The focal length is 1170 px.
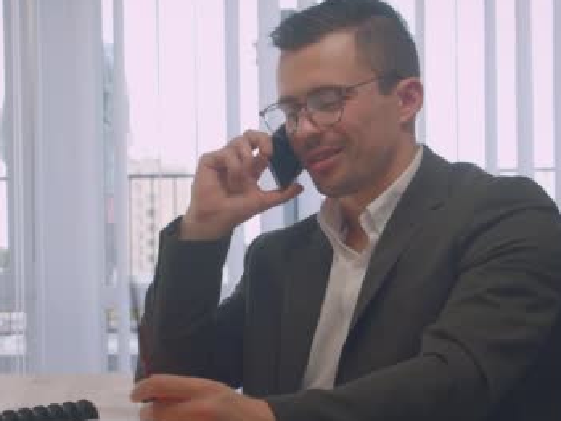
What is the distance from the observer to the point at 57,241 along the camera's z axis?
3.18m

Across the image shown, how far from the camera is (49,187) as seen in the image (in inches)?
125

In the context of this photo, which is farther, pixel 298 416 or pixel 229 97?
pixel 229 97

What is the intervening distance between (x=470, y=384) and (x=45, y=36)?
84.0 inches

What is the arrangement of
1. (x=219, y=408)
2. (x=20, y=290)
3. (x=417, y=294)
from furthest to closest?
(x=20, y=290), (x=417, y=294), (x=219, y=408)

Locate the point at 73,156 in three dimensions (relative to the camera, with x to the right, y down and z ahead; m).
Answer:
(-0.57, -0.15, 3.19)

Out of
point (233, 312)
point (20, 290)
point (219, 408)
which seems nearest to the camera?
point (219, 408)

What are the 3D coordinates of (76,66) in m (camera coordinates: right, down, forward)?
(-0.56, -0.40, 3.21)

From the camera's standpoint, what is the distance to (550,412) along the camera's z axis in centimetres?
149

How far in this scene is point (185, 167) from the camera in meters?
3.17

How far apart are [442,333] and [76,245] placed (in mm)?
1944

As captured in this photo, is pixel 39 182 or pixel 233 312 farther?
pixel 39 182

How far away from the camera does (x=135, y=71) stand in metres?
3.17

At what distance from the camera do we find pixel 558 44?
3.34 meters

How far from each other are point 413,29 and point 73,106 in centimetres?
97

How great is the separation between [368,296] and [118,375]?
0.70 m

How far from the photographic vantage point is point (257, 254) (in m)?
1.86

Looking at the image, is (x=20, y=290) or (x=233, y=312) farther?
(x=20, y=290)

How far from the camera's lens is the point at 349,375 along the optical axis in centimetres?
157

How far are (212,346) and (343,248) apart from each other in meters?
0.25

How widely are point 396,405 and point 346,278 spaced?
50 centimetres

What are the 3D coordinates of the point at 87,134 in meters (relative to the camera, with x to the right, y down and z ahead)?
(-0.53, -0.21, 3.19)

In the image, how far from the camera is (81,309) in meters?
3.20
